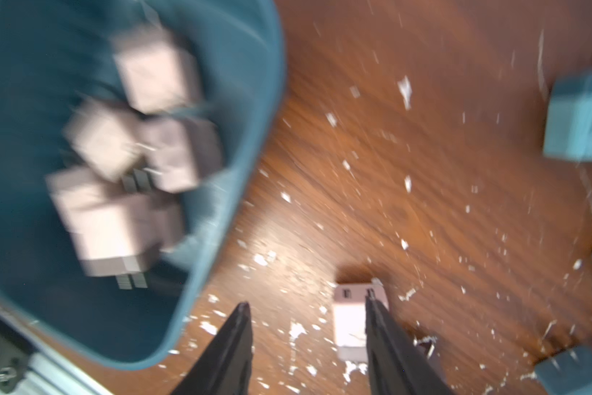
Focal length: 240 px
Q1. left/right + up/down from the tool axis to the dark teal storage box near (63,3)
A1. 15.8cm left, 11.2cm up

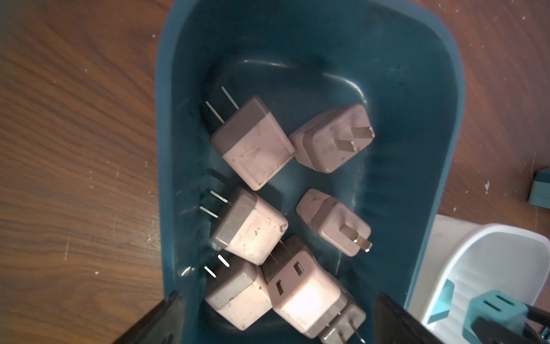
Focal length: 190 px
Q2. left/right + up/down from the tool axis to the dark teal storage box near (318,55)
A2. 3.0cm right, 9.8cm up

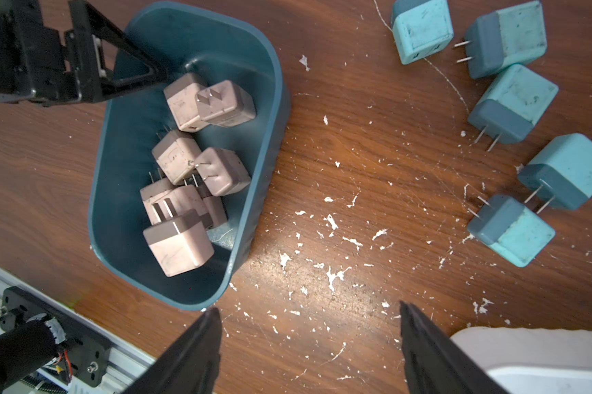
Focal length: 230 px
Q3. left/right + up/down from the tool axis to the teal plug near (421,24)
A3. 9.8cm right, 11.8cm up

